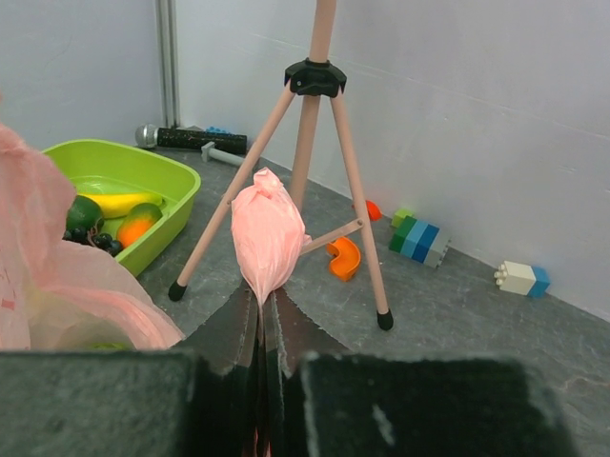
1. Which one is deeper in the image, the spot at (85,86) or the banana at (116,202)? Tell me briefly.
the spot at (85,86)
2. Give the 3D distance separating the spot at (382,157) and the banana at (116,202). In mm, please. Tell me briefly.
Approximately 442 mm.
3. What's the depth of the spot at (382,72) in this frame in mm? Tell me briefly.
About 651 mm from the camera.
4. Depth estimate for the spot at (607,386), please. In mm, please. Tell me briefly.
Estimated at 527 mm.
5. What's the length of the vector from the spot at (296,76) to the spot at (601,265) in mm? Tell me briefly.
roughly 493 mm
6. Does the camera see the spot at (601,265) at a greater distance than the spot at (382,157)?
nope
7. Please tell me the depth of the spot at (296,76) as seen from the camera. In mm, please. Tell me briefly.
Its depth is about 415 mm.
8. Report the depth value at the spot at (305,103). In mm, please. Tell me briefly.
Estimated at 442 mm.
